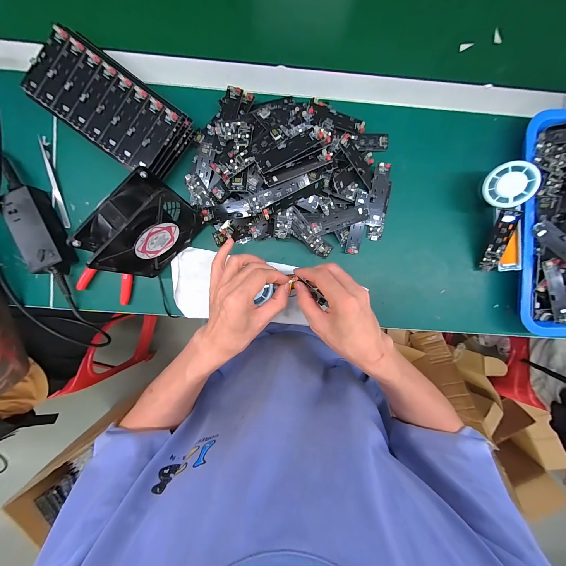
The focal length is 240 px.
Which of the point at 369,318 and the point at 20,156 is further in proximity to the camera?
the point at 20,156

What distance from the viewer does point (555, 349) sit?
64.1 cm

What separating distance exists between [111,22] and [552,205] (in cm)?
86.7

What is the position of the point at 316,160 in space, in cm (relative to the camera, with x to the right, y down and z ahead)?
(4.4, -16.0, 31.4)

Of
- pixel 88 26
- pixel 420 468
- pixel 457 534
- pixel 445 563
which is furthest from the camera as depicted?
pixel 88 26

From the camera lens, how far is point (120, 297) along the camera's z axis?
0.368m

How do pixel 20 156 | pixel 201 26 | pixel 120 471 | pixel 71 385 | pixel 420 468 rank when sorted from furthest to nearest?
1. pixel 71 385
2. pixel 201 26
3. pixel 20 156
4. pixel 420 468
5. pixel 120 471

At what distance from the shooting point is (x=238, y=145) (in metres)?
0.317

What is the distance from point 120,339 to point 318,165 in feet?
4.095

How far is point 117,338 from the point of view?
1136mm

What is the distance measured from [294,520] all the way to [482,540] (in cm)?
16.0

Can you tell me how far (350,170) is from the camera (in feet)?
1.126

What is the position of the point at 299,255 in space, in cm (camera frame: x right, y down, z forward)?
(2.6, -4.3, 37.5)

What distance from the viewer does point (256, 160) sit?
0.304 metres

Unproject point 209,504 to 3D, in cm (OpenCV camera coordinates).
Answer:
(-6.0, 18.2, 19.8)

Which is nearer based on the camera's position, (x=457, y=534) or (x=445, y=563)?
(x=445, y=563)

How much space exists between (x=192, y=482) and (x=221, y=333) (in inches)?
5.57

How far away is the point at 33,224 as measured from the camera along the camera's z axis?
1.121 ft

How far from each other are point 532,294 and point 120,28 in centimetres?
92.2

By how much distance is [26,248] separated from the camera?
341mm

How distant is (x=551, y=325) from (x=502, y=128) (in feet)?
1.030

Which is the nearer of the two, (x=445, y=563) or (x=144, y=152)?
(x=445, y=563)

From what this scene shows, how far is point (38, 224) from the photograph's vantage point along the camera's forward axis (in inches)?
13.44
